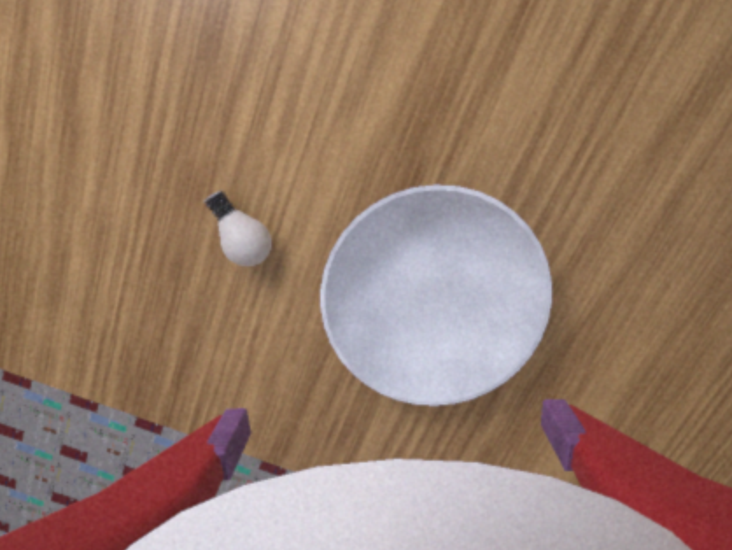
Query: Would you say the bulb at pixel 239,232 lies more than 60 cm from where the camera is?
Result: nope
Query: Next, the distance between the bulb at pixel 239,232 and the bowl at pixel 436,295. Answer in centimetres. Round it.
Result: 15 cm
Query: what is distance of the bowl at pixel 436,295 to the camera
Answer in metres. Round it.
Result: 0.36 m
